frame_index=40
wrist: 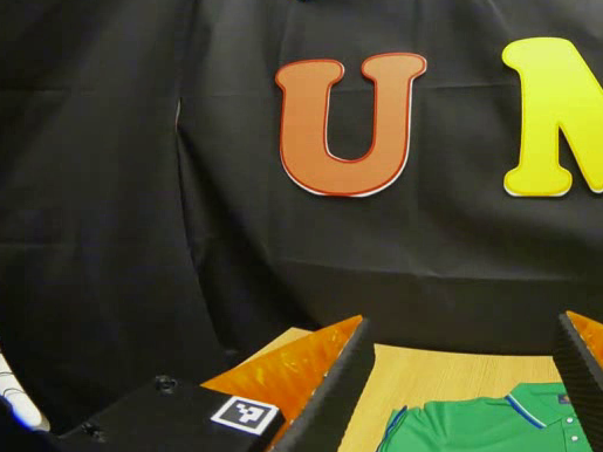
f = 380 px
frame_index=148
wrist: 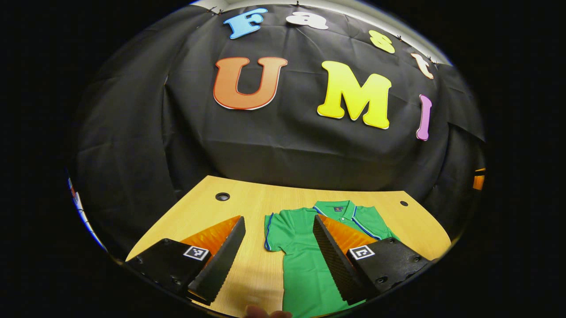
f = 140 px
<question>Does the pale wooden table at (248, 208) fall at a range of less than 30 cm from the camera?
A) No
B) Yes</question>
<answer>A) No</answer>
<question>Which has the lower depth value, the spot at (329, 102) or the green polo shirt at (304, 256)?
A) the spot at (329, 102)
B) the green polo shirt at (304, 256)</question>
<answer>B) the green polo shirt at (304, 256)</answer>
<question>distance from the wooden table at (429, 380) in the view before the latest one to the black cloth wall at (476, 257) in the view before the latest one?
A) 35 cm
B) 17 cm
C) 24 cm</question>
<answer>C) 24 cm</answer>
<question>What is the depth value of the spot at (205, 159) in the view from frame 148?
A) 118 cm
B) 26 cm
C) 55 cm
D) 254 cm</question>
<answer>C) 55 cm</answer>
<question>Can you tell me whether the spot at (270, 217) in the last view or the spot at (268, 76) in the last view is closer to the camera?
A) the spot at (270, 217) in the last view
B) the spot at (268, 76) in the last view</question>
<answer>A) the spot at (270, 217) in the last view</answer>
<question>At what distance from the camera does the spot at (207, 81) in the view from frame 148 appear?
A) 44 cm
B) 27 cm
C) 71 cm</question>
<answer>A) 44 cm</answer>
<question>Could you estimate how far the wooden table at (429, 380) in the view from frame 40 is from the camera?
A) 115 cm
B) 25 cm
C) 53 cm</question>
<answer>C) 53 cm</answer>
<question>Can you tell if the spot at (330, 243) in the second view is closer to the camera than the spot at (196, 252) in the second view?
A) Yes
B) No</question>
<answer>B) No</answer>
